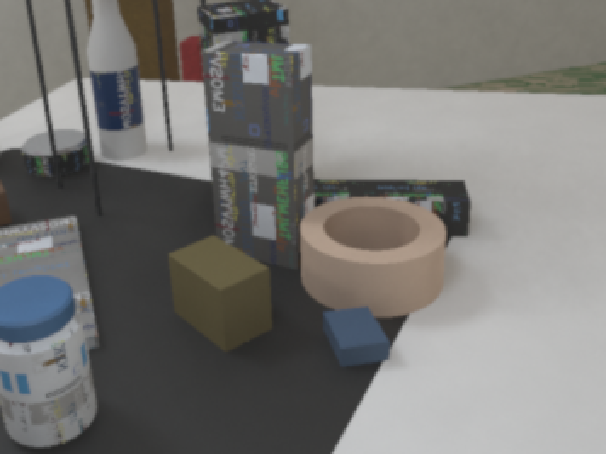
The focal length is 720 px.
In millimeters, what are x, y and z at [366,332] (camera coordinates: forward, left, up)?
(533, -43, -74)

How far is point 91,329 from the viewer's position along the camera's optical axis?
1.784 ft

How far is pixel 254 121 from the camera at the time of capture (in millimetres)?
588

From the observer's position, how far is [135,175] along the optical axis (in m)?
0.828

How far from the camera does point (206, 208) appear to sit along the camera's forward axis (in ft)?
2.459

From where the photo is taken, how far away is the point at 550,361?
537 millimetres

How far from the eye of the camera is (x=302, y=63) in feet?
1.872

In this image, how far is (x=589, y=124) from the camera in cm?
93.1

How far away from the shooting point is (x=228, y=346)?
0.538 m

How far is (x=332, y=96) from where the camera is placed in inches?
42.11
